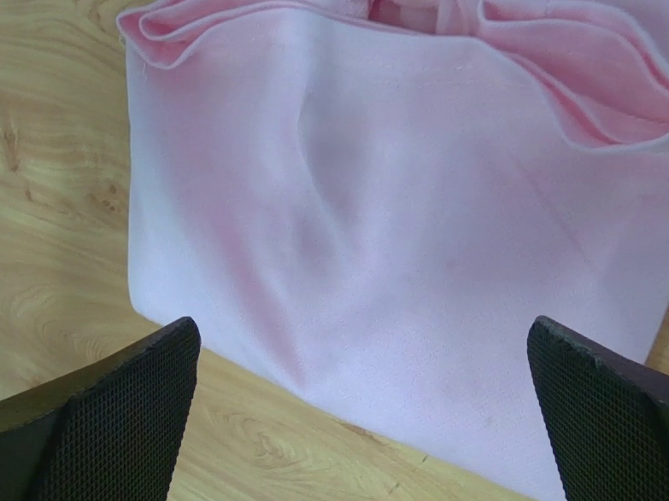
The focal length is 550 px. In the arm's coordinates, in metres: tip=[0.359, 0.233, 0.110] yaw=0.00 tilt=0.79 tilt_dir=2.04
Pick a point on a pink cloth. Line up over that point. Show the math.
Pink cloth: pixel (431, 181)
Spot straight below the gripper: (447, 269)
Error right in the image ≈ -0.007 m
Error up in the image ≈ 0.034 m
Image right, in the arm's axes = (cos(yaw), sin(yaw)) = (cos(0.00), sin(0.00)) = (1.000, 0.000)
Image up, in the arm's axes = (-sin(yaw), cos(yaw)) = (0.000, 1.000)
Move = error right · image right + error up · image up = -0.007 · (1.000, 0.000) + 0.034 · (0.000, 1.000) = (-0.007, 0.034) m
Target = tip + move = (0.359, 0.233) + (-0.007, 0.034) = (0.352, 0.267) m
Distance to move = √((-0.007)² + 0.034²) = 0.035 m
Lined up to begin with (within 0.02 m)? 0.035 ≥ 0.02, so no
